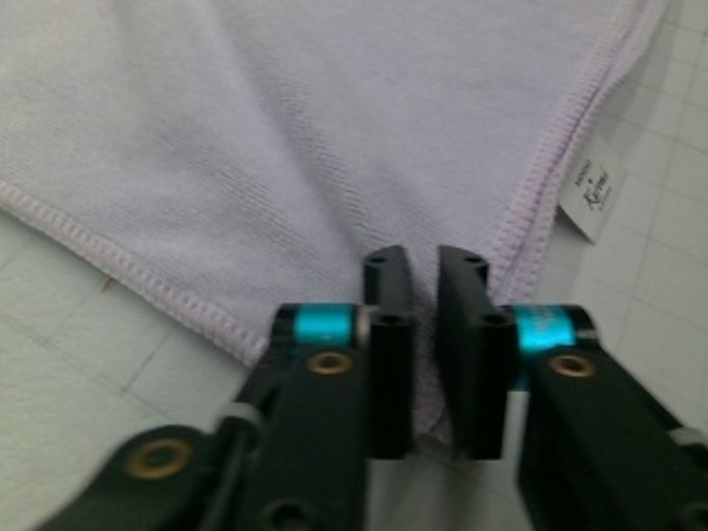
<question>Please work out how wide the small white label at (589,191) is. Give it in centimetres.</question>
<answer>Somewhere near 1.4 cm.</answer>
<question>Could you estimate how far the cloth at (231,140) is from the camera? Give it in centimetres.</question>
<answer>It's about 13.4 cm away.</answer>
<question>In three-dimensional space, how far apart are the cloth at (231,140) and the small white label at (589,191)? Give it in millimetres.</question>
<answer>Somewhere around 102 mm.</answer>
